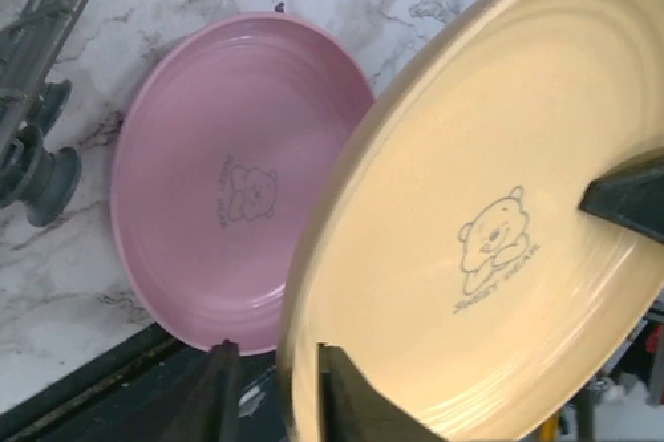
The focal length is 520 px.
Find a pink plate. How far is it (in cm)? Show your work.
Pixel: (239, 122)
Endpoints: (162, 326), (287, 16)
Apparent span = sqrt((287 - 162)^2 + (326 - 16)^2) = 334 px
Physical span ≈ 18.3 cm
Distance = focal length * physical span / apparent span = 520 * 18.3 / 334 = 28.5 cm
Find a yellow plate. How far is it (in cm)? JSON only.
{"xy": [452, 264], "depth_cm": 18.5}
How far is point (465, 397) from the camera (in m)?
0.228
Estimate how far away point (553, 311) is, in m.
0.235
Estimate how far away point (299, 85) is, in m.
0.318
